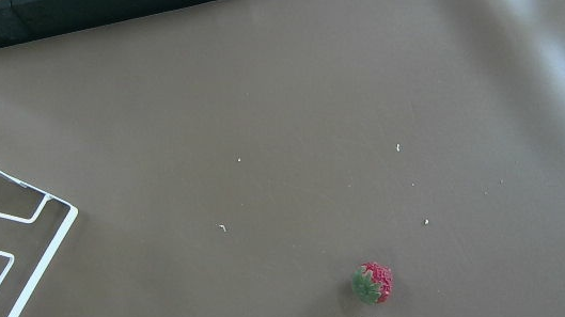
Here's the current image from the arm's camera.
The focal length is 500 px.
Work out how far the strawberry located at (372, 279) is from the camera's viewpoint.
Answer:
The strawberry located at (372, 279) sits about 15.3 in away.
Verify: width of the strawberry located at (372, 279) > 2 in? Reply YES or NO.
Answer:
NO
